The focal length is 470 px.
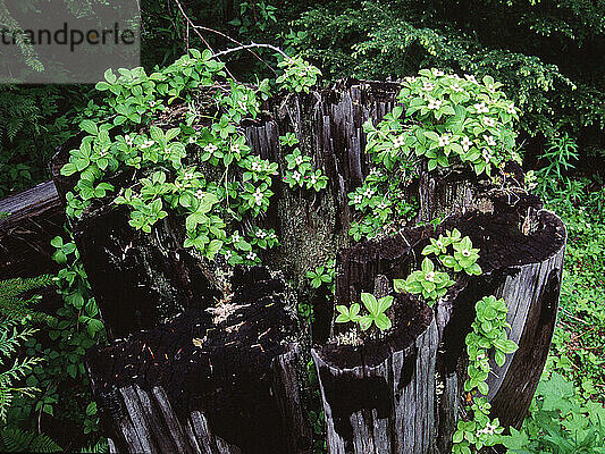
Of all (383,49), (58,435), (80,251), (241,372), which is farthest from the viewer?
(383,49)

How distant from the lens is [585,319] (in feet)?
12.5

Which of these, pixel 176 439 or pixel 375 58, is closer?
pixel 176 439

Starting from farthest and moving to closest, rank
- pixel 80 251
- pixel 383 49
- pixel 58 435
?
pixel 383 49 → pixel 58 435 → pixel 80 251

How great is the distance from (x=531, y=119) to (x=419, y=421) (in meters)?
3.57

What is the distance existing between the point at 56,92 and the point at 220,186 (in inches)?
77.6

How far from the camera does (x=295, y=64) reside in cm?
303

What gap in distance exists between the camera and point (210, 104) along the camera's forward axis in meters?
2.72

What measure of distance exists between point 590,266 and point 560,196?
86 centimetres

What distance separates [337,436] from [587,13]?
383 cm

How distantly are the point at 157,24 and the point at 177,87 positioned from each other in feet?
7.05

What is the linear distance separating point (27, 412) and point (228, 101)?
79.2 inches

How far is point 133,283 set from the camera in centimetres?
229

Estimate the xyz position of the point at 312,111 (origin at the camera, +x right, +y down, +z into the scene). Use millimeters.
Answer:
(66, -737, 2976)

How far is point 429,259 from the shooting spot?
1988mm

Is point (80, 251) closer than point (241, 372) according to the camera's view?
No

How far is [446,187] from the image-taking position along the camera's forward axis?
95.8 inches

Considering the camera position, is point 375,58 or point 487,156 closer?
point 487,156

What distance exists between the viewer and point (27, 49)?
2611 mm

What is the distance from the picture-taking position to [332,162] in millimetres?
3089

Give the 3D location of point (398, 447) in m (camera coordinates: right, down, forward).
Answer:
(0.40, 0.91, 1.92)

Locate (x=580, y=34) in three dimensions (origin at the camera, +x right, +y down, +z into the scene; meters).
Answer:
(2.36, -1.63, 3.91)

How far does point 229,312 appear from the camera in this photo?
2.04 meters
